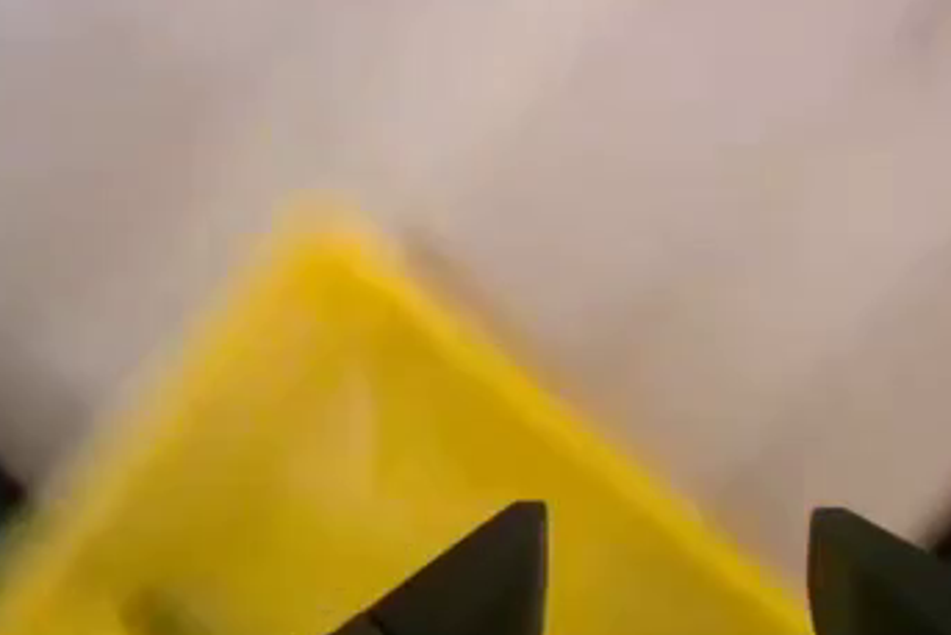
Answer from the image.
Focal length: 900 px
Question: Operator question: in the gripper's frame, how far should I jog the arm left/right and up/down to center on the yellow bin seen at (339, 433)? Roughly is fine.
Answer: left by 3 inches, down by 1 inch

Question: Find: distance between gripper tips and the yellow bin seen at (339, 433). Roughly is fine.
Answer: around 5 inches

